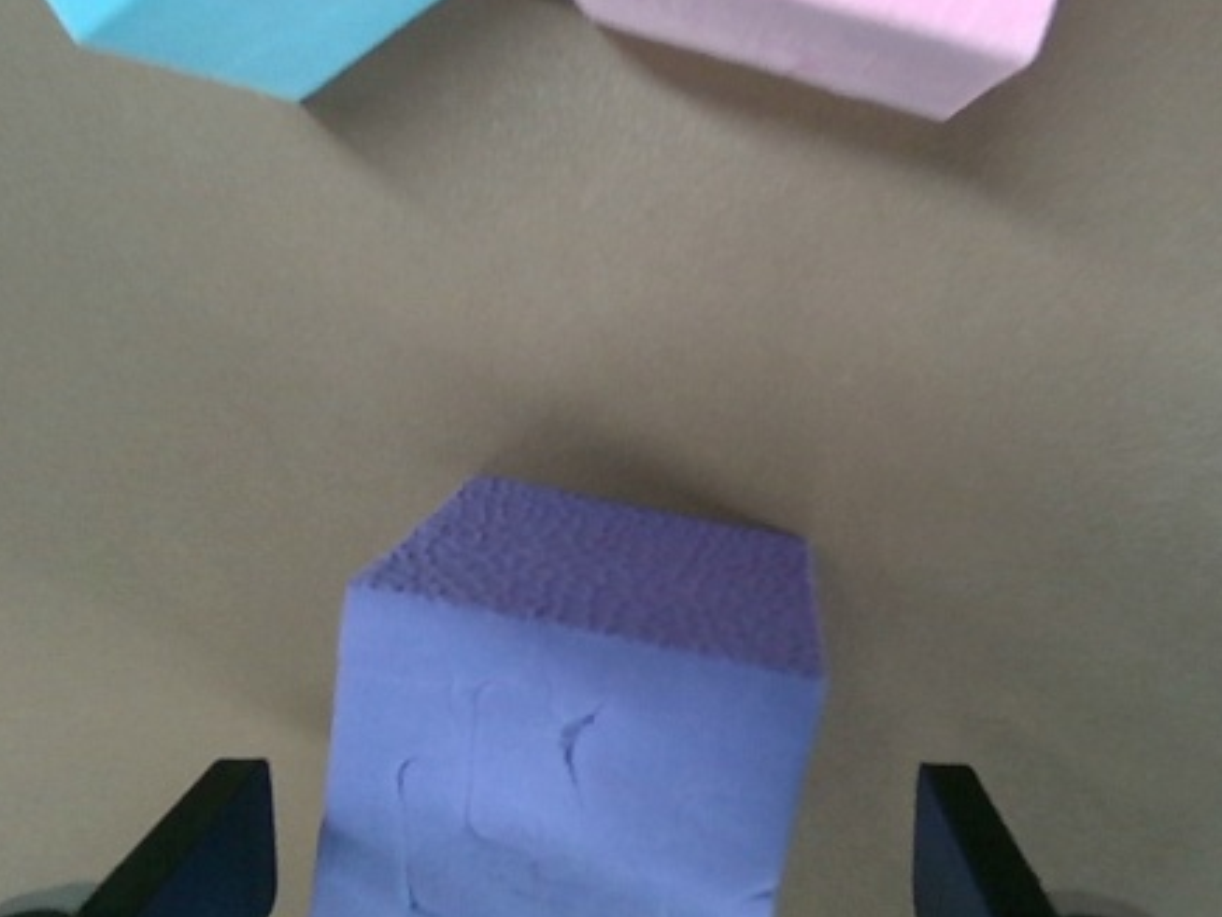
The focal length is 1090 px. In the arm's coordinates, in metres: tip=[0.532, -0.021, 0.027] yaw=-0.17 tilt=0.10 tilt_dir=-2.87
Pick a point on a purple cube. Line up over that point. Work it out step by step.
Purple cube: pixel (570, 811)
Where the gripper would land: (593, 823)
Error right in the picture ≈ 0.002 m
Error up in the picture ≈ 0.018 m
Picture right, in the arm's axes = (cos(yaw), sin(yaw)) = (cos(-0.17), sin(-0.17)) = (0.986, -0.169)
Picture up, in the arm's axes = (-sin(yaw), cos(yaw)) = (0.169, 0.986)
Move = error right × picture right + error up × picture up = 0.002 × (0.986, -0.169) + 0.018 × (0.169, 0.986) = (0.005, 0.017) m
New position = tip + move = (0.532, -0.021) + (0.005, 0.017) = (0.537, -0.004) m
Length of the move = √(0.005² + 0.017²) = 0.018 m
Lined up before the move (within 0.02 m)? 0.018 < 0.02, so yes
